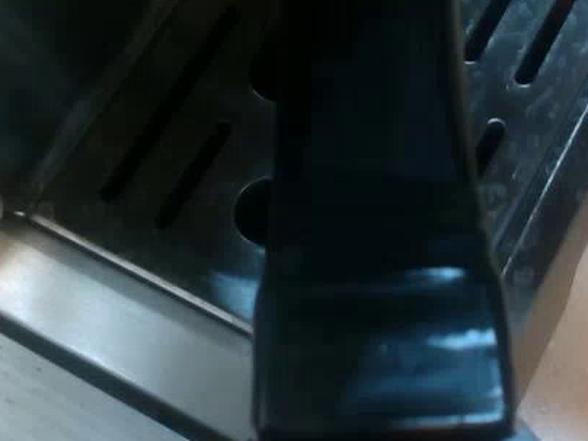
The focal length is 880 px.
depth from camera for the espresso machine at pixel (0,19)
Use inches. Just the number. 7.7
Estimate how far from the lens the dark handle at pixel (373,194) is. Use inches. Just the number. 3.8
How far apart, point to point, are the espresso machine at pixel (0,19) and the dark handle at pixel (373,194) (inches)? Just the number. 5.0
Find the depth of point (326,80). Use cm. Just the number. 10.2
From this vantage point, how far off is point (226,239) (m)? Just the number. 0.222
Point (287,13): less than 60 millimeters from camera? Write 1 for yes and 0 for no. 0
